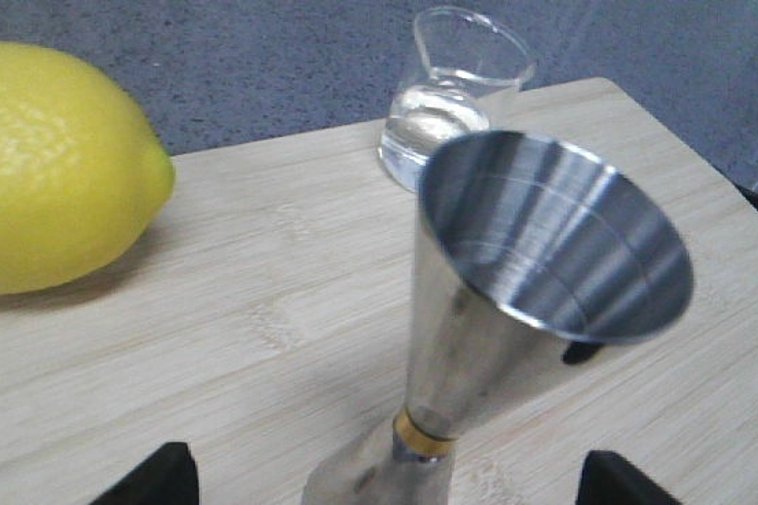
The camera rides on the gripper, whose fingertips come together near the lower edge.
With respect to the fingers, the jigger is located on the right.
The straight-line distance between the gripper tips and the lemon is 11.4cm.
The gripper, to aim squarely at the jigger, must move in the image up.
